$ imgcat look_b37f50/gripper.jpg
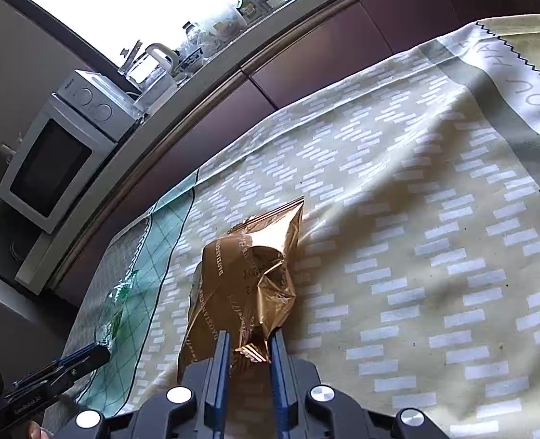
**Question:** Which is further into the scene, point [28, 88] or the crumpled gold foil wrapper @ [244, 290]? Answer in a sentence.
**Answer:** Given point [28, 88] and the crumpled gold foil wrapper @ [244, 290], the farther one from the lens is point [28, 88].

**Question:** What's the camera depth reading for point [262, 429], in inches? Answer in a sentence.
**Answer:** From the lens, point [262, 429] is about 4.0 inches away.

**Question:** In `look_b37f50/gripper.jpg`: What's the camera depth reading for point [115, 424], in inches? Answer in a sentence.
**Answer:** Along the camera's viewing axis, point [115, 424] is 2.4 inches out.

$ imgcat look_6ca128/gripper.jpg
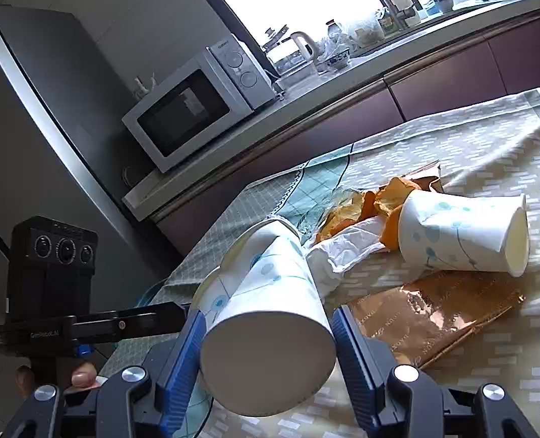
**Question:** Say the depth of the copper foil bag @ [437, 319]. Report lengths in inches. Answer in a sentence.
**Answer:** In this image, the depth of the copper foil bag @ [437, 319] is roughly 5.8 inches.

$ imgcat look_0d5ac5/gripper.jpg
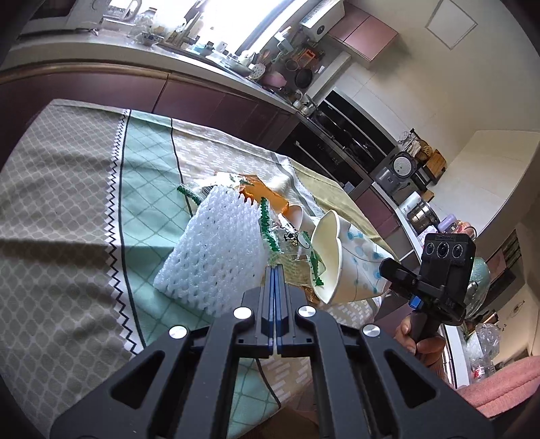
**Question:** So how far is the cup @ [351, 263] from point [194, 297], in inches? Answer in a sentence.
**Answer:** Measured in 3D, the distance from the cup @ [351, 263] to point [194, 297] is 5.0 inches.

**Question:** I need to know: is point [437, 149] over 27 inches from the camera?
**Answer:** Yes

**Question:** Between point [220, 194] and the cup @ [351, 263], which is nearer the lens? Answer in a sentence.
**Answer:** In the comparison between the cup @ [351, 263] and point [220, 194], the closer to the camera is the cup @ [351, 263].

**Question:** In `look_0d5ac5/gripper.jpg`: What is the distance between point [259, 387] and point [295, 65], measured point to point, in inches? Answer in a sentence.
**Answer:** The real-world distance between point [259, 387] and point [295, 65] is approximately 95.0 inches.

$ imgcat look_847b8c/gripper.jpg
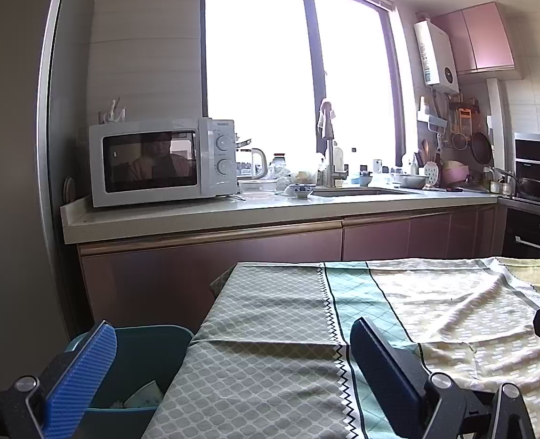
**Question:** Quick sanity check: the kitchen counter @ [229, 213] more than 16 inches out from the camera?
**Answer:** Yes

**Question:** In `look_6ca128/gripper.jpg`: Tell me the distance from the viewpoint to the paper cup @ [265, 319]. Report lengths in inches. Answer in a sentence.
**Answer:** The paper cup @ [265, 319] lies at roughly 3.8 inches from the camera.

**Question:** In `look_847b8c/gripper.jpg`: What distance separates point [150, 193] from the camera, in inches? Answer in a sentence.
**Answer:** The range from the camera to point [150, 193] is 30.9 inches.

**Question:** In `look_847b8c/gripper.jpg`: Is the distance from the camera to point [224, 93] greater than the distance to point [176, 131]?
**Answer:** Yes

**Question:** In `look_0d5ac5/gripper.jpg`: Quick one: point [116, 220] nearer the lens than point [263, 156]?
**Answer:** Yes

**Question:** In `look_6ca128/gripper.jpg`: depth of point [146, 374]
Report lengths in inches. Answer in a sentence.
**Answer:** The depth of point [146, 374] is 2.9 inches.

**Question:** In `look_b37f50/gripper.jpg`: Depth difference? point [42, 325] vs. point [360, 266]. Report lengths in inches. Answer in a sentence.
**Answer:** The range offset of point [42, 325] beyond point [360, 266] is 16.6 inches.

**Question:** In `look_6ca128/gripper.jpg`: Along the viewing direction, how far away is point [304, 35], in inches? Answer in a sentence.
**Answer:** From the look of it, point [304, 35] is 38.8 inches from the camera.

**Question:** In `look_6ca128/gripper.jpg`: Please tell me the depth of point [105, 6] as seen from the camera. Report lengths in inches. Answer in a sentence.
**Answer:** Point [105, 6] is at a depth of 39.0 inches.

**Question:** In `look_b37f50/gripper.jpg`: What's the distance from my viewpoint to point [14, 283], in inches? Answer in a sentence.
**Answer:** Point [14, 283] sits 21.8 inches from the camera.

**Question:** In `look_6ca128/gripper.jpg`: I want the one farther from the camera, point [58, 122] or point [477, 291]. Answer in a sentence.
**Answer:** Ranking point [58, 122] and point [477, 291] by depth, the farther comes out as point [58, 122].

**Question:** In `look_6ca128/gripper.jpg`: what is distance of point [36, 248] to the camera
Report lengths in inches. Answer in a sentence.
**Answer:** The distance from the camera to point [36, 248] comes out to 7.1 inches.

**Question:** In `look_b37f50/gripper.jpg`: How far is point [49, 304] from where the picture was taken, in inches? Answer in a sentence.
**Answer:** The image puts point [49, 304] at a depth of 24.1 inches.

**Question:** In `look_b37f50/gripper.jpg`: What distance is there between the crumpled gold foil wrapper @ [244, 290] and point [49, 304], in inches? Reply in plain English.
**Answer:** Straight-line distance, the crumpled gold foil wrapper @ [244, 290] to point [49, 304]: 30.6 inches.

